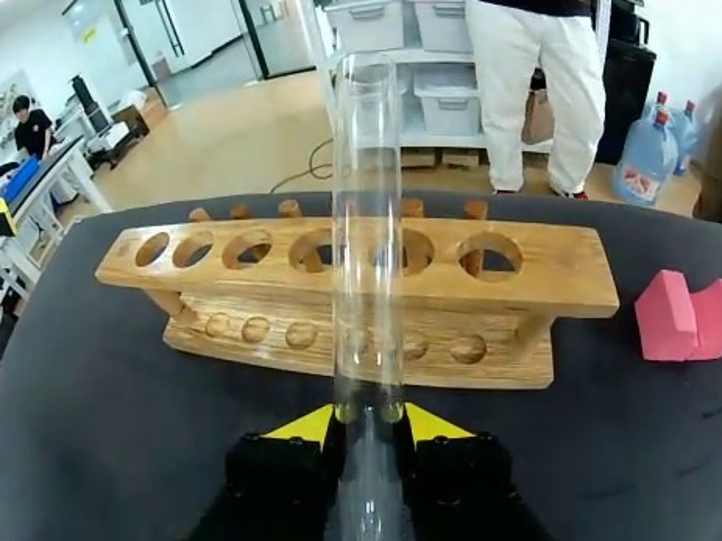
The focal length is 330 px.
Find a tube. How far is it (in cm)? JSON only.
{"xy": [365, 144], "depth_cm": 9.4}
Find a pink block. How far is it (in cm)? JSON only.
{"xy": [660, 342], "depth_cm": 13.7}
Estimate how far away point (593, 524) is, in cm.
10.7
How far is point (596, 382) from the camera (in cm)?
15.0
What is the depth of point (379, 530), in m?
0.079
